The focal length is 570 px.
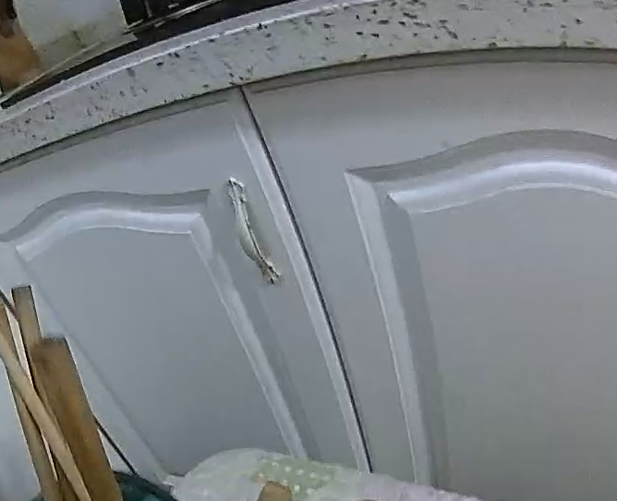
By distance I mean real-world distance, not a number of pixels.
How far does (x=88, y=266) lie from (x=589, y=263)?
19.96 inches

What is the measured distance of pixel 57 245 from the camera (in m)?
0.603

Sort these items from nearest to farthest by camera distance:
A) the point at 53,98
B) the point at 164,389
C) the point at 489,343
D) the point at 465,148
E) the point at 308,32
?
the point at 308,32 → the point at 465,148 → the point at 53,98 → the point at 489,343 → the point at 164,389

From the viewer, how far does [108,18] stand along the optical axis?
1030mm

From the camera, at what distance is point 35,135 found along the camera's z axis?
48.2 cm

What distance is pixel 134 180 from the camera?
0.513 metres

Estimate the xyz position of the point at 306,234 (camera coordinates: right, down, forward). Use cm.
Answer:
(-0.2, -1.4, 49.8)

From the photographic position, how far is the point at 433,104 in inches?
15.37

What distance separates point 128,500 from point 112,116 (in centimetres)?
33.5

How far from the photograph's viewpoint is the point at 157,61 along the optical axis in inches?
15.96

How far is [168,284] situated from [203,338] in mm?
80

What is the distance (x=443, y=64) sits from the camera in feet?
1.204

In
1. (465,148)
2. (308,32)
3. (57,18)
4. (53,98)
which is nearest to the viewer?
(308,32)

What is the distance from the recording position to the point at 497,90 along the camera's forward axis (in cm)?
36.7

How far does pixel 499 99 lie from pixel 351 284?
0.725 ft

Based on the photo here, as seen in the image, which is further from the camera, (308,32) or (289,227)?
(289,227)

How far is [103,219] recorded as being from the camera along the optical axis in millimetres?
559

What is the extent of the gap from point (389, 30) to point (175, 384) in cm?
53.0

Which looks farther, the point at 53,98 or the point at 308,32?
the point at 53,98

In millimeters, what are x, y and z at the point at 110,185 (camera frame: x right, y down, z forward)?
(-183, -69, 526)

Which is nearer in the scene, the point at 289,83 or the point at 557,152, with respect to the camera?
the point at 557,152

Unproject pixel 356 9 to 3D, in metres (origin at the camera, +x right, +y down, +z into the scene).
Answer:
(0.038, -0.156, 0.344)

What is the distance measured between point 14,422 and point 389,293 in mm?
550
